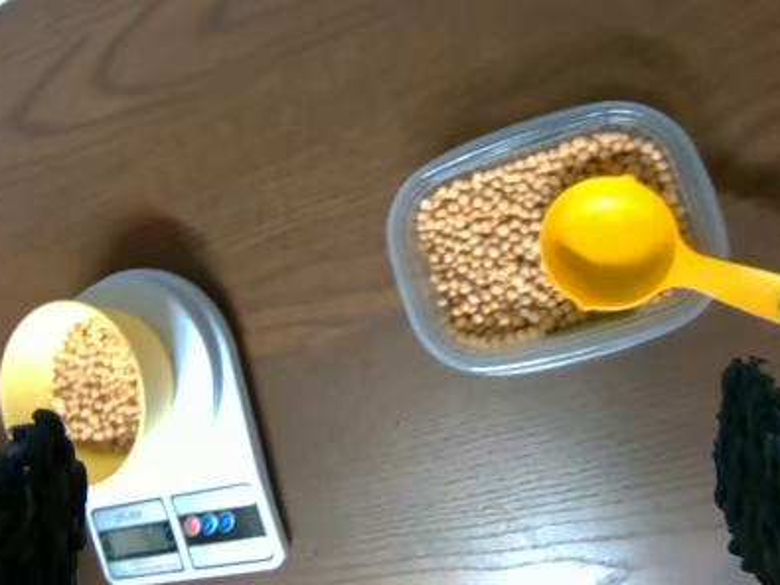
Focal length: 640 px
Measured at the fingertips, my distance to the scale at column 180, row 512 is 411 mm.
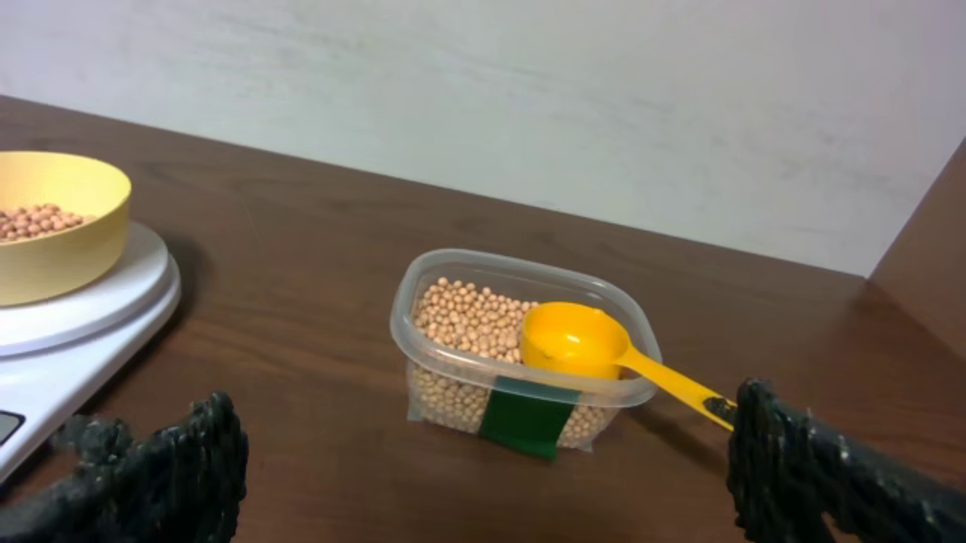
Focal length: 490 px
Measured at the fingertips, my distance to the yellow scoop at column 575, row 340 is 212 mm.
